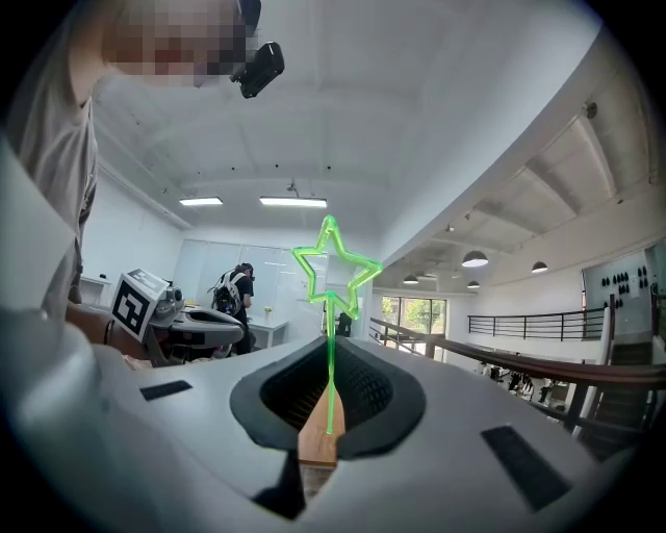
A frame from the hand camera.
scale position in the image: Not in this picture.
